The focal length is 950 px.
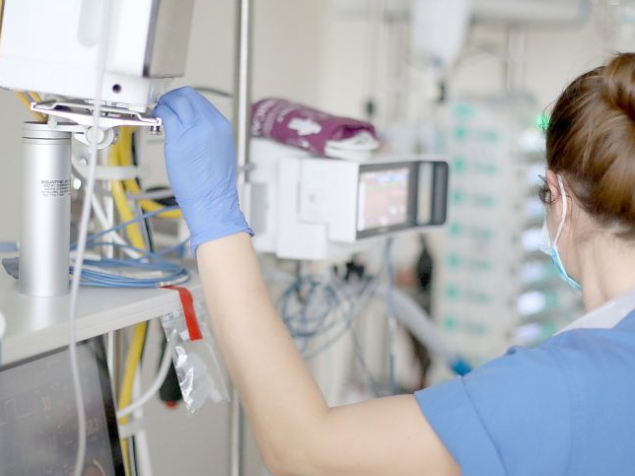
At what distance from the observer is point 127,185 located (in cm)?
144

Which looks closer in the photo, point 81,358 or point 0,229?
point 81,358

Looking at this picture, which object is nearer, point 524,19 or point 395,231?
point 395,231

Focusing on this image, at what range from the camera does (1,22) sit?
1.02 metres

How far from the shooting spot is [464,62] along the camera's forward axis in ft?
12.0

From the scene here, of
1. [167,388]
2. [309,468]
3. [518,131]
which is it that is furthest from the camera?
[518,131]

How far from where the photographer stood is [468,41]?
3.30 m

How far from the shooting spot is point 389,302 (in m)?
2.03

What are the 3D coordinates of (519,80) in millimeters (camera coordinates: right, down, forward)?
(744, -582, 3496)

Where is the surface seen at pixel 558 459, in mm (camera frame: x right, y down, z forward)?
(260, 240, 1019)

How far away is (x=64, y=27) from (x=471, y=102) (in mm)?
2070

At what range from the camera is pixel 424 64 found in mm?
2623

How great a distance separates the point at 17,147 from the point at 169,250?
0.55 meters

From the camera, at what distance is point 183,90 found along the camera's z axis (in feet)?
3.80

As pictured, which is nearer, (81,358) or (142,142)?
(81,358)

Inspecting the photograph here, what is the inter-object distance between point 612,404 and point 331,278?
97 centimetres

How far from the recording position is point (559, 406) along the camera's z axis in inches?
39.8

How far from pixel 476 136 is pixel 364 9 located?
20.3 inches

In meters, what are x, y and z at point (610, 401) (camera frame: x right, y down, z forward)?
(0.32, 0.18, 1.03)

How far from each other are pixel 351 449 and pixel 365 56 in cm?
273

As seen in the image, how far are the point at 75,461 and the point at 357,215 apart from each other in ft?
2.19

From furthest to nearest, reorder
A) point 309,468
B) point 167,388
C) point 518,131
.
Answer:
1. point 518,131
2. point 167,388
3. point 309,468

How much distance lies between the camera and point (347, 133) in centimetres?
164
